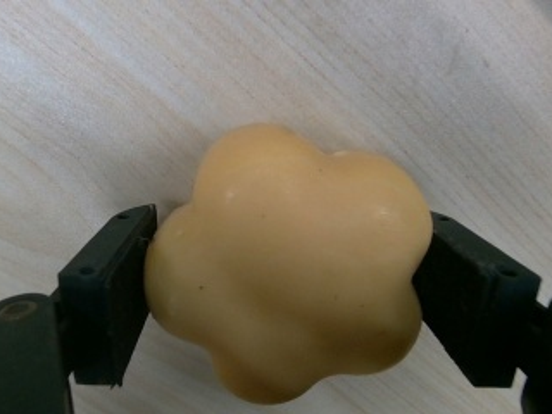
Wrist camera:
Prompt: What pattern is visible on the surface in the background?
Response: The surface displays a streaked wood-grain pattern.

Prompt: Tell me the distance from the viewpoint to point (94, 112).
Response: roughly 9.4 centimeters

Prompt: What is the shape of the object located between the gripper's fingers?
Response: It has a rounded, lobed shape resembling a flower.

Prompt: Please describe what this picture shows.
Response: The picture shows a smooth, yellowish-tan, flower-shaped object between the black fingers of a gripper, above a pale wood-grain surface.

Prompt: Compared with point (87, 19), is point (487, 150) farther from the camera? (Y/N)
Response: Y

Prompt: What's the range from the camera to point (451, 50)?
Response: roughly 10.1 centimeters

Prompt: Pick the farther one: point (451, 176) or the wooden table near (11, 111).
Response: point (451, 176)

